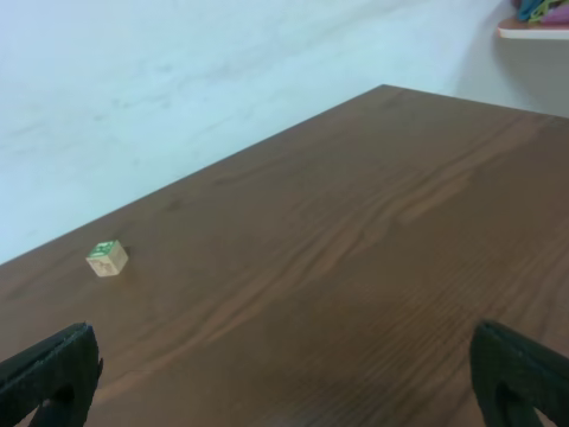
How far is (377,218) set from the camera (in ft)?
1.352

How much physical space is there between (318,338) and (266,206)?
218 mm

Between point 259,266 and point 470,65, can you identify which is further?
point 470,65

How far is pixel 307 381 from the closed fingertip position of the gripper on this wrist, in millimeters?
206

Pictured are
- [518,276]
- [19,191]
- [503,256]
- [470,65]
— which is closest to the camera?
[518,276]

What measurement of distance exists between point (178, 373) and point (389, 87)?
0.619m

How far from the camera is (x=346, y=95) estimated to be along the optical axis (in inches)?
29.19

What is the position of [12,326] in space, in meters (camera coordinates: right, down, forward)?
(-0.305, 0.127, 0.424)

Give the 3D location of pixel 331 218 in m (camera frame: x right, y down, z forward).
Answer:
(0.053, 0.006, 0.433)

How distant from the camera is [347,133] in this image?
1.981 feet

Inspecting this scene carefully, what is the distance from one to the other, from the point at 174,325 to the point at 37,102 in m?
0.393

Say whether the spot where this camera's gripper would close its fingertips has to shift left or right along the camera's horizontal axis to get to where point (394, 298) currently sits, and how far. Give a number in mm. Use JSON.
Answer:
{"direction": "right", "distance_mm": 93}

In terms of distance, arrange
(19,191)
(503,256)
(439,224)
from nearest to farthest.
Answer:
(503,256) < (439,224) < (19,191)

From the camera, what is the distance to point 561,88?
1019mm

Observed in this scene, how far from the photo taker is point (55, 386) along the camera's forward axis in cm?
8.0

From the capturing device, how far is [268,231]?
445mm

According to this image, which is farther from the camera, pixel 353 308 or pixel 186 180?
pixel 186 180

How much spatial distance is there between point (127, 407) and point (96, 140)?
0.417m

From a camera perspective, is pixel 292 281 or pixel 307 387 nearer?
pixel 307 387

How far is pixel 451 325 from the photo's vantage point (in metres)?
0.287

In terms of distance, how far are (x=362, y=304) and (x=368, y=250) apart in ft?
0.220

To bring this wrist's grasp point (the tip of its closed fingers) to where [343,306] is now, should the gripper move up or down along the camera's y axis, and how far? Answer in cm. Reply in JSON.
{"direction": "down", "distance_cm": 4.5}

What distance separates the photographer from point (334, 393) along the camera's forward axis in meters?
0.268

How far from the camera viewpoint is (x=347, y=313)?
0.321 m

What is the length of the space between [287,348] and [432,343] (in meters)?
0.109

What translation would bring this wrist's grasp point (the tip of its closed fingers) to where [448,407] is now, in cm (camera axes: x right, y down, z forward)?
(10.5, 8.7, 14.6)

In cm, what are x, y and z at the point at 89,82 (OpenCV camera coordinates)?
(-28.1, -18.9, 54.7)
